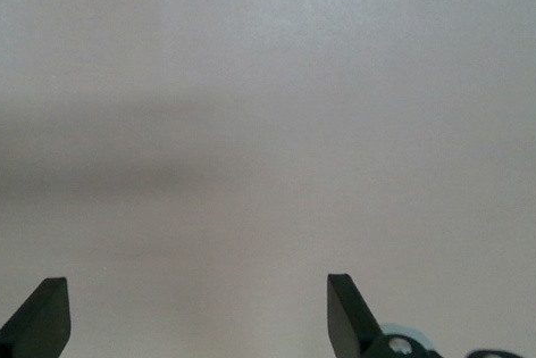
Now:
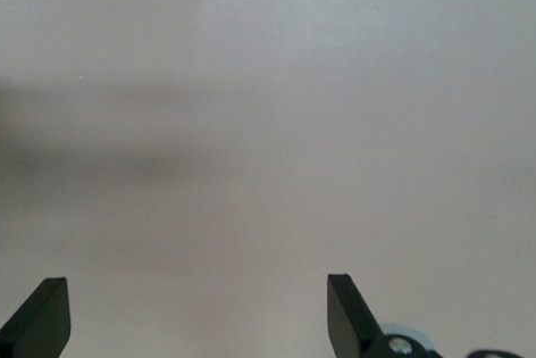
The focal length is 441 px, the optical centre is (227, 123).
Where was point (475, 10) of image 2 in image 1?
out of view
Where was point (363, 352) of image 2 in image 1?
on the gripper
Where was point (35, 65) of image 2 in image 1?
[10, 68]
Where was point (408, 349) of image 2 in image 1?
on the gripper
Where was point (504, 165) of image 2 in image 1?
[465, 130]
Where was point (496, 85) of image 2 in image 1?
[450, 53]
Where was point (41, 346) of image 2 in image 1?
on the gripper
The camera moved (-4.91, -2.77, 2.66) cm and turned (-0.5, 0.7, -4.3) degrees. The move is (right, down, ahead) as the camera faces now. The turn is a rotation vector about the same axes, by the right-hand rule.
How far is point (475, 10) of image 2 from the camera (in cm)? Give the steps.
Same point in image 1: out of view, so can't triangulate
Depth by eye ≈ 54.7 cm
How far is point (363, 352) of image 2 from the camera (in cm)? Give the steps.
Same point in image 1: it moves with the camera, so can't triangulate
Depth by eye ≈ 11.2 cm
